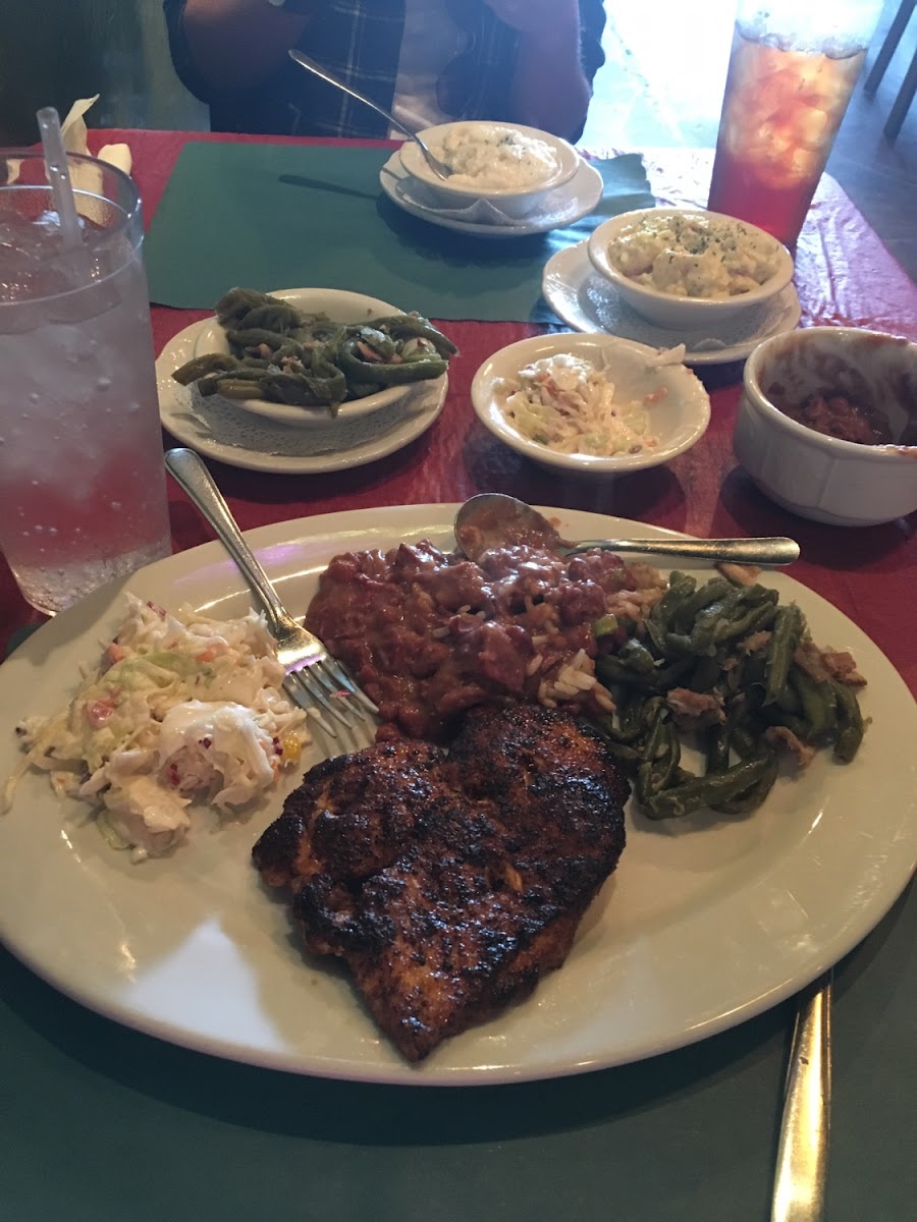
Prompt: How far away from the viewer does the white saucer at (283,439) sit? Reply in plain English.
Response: By my estimate, the white saucer at (283,439) is 673 mm from the camera.

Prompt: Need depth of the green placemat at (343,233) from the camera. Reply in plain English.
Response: The green placemat at (343,233) has a depth from the camera of 904 mm.

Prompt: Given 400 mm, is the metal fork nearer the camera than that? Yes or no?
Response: No

